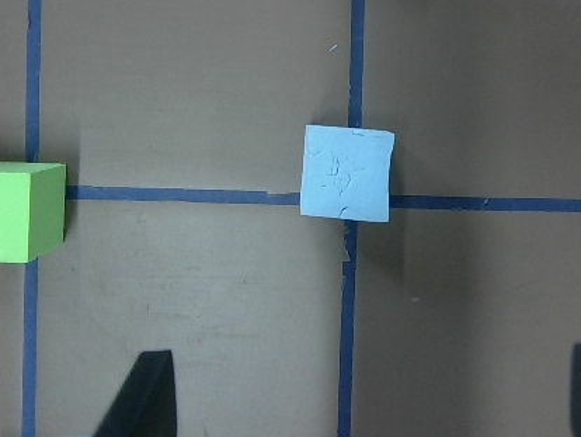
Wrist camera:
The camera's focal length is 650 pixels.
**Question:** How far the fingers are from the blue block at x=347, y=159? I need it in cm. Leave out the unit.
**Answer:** 27

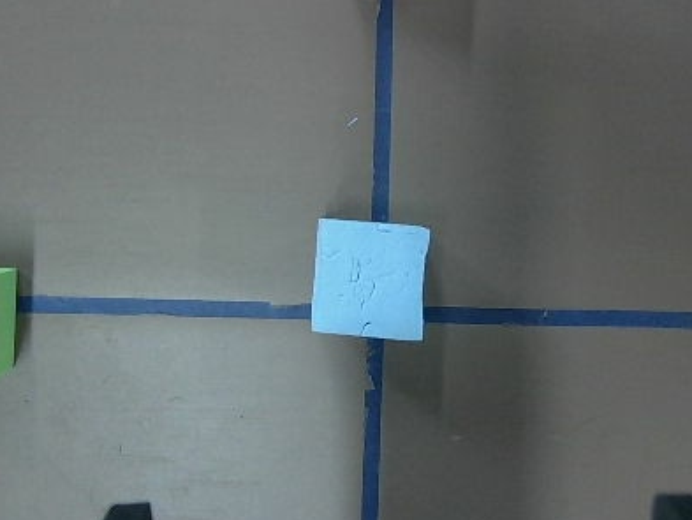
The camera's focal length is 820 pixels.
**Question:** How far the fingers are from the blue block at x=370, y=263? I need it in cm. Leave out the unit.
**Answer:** 27

